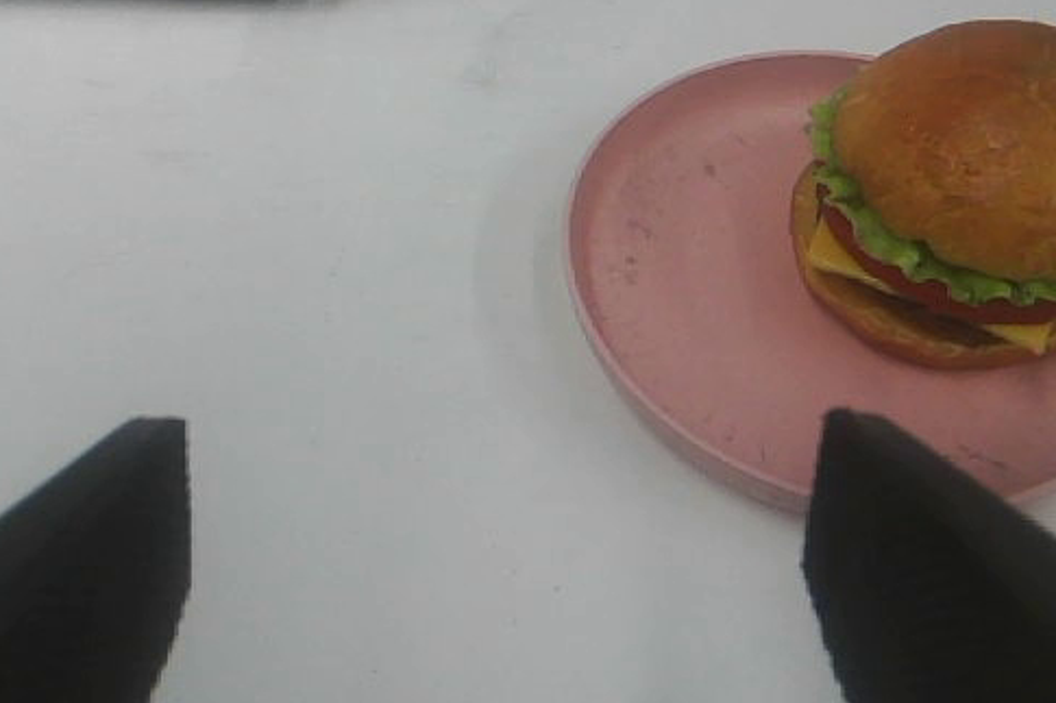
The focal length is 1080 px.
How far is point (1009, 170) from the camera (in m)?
0.337
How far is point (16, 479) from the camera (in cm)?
37.8
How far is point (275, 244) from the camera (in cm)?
44.1
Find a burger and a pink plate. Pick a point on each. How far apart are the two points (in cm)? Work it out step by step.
Burger: at (985, 188), depth ≈ 33.9 cm
Pink plate: at (700, 316), depth ≈ 41.1 cm
Difference in the image plane ≈ 8.8 cm
Depth difference = 41.1 - 33.9 = 7.2 cm
Straight-line distance = √(difference in the image plane² + depth difference²) = √(8.8² + 7.2²) = 11.4 cm
